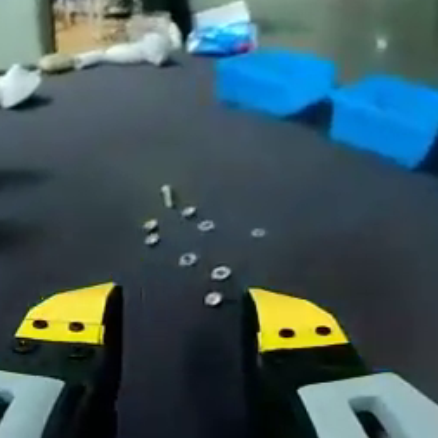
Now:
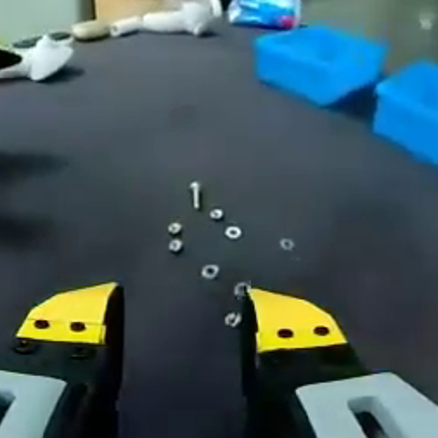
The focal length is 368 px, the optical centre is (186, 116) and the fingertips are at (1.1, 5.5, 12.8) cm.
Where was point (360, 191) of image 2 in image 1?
[323, 187]
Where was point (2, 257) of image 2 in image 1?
out of view
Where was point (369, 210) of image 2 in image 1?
[333, 202]
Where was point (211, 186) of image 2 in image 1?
[182, 187]
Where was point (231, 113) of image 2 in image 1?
[195, 128]
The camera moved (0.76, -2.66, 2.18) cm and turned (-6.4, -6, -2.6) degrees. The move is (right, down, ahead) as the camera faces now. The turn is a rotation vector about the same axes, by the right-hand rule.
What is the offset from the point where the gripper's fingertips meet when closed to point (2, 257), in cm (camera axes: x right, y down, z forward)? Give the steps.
In image 1: out of view, so can't triangulate
Depth by eye ≈ 21.1 cm
Right of the camera ≈ -12.3 cm
Down from the camera ≈ 9.4 cm
From the fingertips = (right, down, depth) - fingertips = (-12.3, 9.4, 21.1) - (1.1, 5.5, 12.8) = (-13.4, 3.9, 8.3) cm
Between the fingers? no
